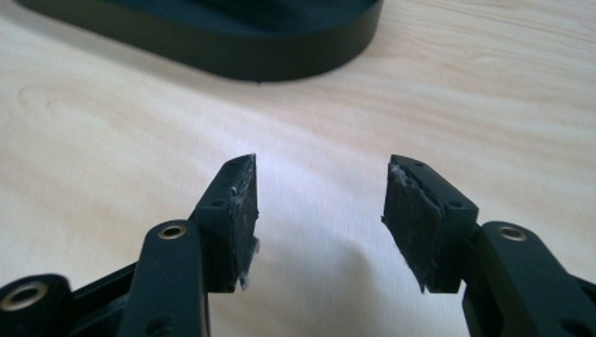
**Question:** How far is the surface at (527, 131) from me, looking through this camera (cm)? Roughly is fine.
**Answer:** approx. 16 centimetres

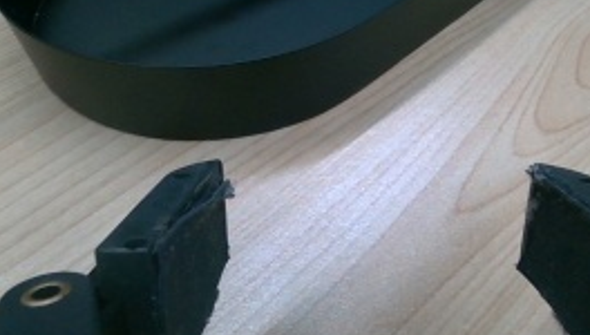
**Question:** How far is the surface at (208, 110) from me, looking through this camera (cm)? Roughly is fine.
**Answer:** approx. 15 centimetres

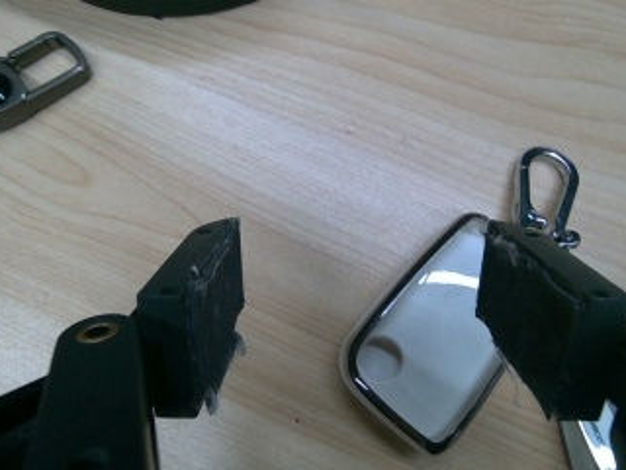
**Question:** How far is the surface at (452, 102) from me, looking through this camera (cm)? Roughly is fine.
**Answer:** approx. 16 centimetres

